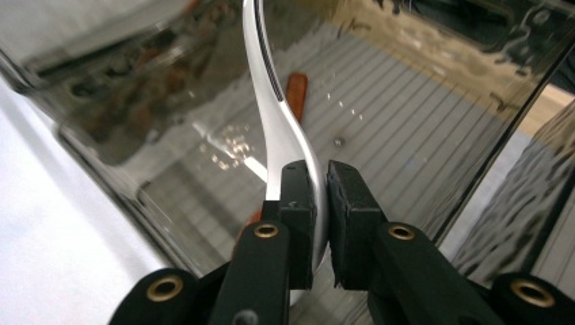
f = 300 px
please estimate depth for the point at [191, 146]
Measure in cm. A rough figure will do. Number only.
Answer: 21
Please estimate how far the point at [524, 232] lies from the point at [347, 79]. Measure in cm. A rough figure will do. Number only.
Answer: 17
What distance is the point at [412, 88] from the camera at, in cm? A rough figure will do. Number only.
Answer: 24
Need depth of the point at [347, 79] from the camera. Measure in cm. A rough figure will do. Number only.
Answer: 25
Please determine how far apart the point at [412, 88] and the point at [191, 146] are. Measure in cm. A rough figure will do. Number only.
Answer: 18
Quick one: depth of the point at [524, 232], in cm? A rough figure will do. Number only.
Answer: 12
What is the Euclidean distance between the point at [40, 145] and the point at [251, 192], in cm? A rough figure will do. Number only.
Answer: 16
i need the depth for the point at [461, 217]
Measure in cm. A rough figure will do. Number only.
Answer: 19
